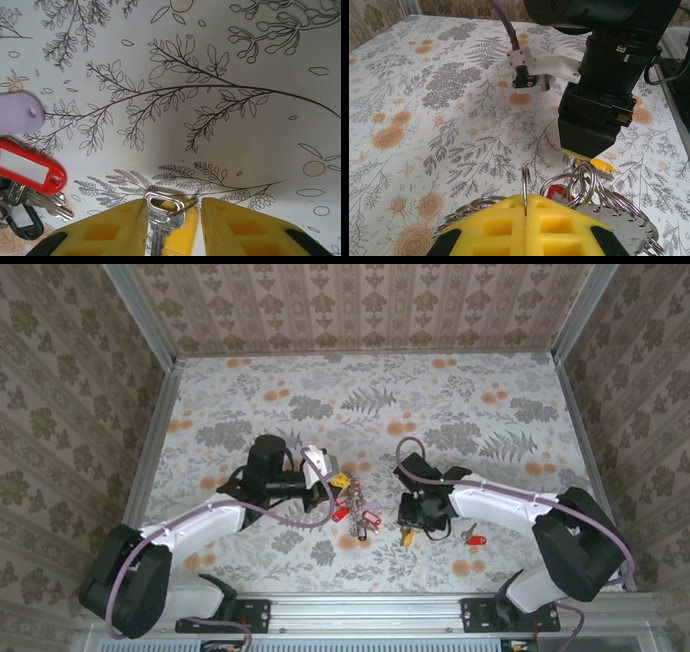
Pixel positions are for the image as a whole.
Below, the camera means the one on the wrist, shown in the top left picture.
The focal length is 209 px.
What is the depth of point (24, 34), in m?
0.10
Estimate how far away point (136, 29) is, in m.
0.09
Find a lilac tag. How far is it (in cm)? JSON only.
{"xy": [19, 112], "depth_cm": 11.4}
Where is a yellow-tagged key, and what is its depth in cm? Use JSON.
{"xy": [159, 210], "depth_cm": 11.4}
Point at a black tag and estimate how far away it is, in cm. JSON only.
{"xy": [21, 221], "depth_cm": 14.1}
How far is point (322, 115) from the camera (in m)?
0.08
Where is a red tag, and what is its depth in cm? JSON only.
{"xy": [32, 170], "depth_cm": 12.2}
